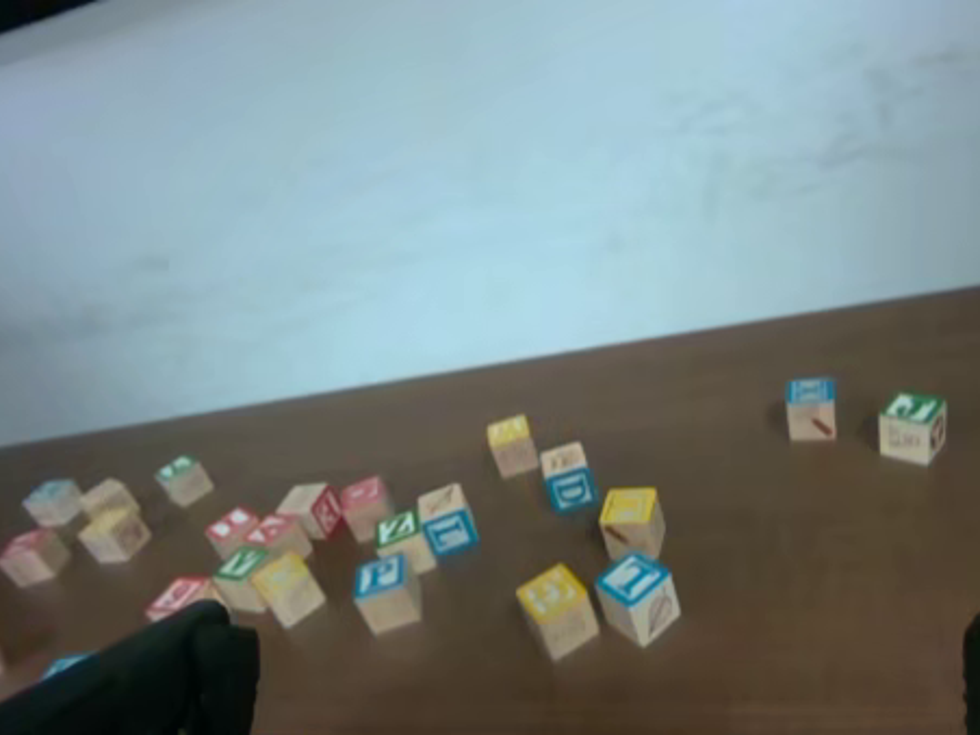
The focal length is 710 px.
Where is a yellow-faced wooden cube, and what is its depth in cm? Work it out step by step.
Location: (553, 599)
Edges: (537, 576), (579, 644)
Apparent size = sqrt((579 - 537)^2 + (644 - 576)^2) = 80 px
True size: about 4.3 cm
Distance = focal length * true size / apparent size = 710 * 4.3 / 80 = 38.2 cm
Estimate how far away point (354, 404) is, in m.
0.72
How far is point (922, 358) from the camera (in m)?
0.54
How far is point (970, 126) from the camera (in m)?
0.55
